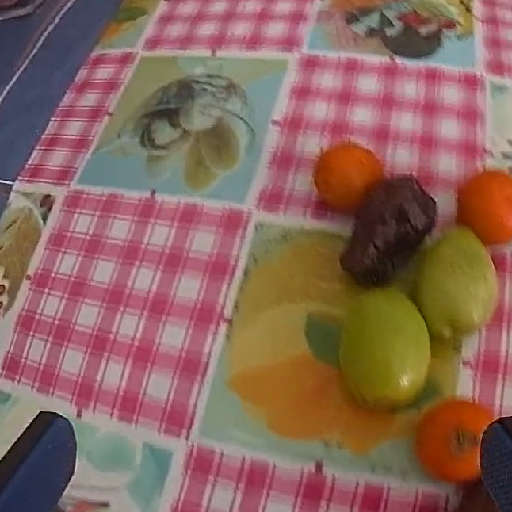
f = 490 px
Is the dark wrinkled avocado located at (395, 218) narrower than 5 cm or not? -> yes
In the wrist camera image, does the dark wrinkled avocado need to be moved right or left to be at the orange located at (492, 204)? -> right
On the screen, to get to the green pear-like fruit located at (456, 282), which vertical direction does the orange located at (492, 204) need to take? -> down
